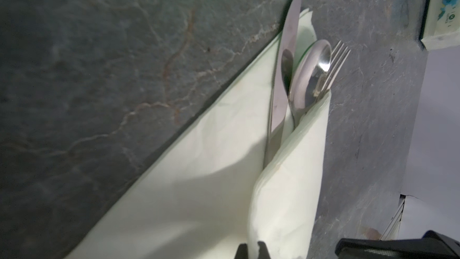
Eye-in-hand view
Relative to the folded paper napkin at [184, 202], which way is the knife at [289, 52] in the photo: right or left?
right

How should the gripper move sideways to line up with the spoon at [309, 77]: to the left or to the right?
right

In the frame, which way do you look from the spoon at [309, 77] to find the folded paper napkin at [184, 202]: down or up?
down

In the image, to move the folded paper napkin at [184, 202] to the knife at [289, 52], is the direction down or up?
up

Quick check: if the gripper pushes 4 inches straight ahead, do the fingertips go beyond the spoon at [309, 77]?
yes

